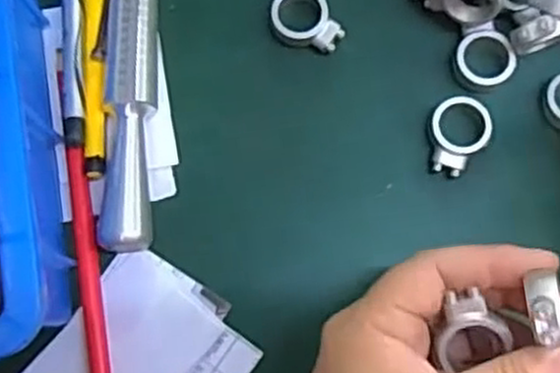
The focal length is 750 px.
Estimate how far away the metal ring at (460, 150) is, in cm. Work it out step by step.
Edges: (459, 95), (459, 176)
Actual size ≈ 3.5 cm
Apparent size = 176 − 95 = 81 px
Distance from the camera = focal length × actual size / apparent size = 750 × 3.5 / 81 = 32.4 cm
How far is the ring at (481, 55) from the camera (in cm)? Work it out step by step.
Edges: (452, 59), (517, 59)
Actual size ≈ 2.8 cm
Apparent size = 517 − 452 = 65 px
Distance from the camera = focal length × actual size / apparent size = 750 × 2.8 / 65 = 32.3 cm
